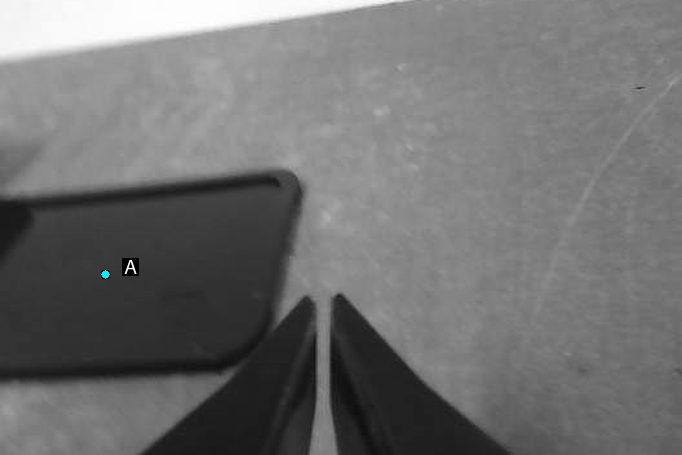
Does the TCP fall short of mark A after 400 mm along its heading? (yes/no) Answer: No
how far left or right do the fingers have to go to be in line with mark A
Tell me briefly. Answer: 128 mm to the left.
